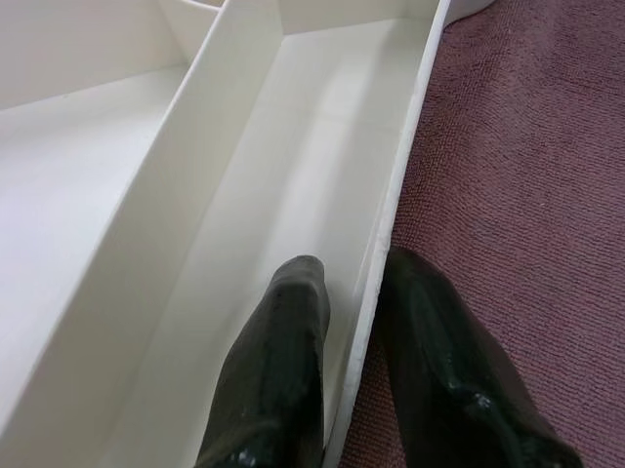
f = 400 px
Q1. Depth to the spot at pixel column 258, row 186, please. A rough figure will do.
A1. 14 centimeters, roughly.

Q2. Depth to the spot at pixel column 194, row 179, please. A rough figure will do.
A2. 13 centimeters, roughly.

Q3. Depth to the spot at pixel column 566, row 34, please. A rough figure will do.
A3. 14 centimeters, roughly.

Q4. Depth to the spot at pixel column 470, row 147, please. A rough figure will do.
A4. 13 centimeters, roughly.

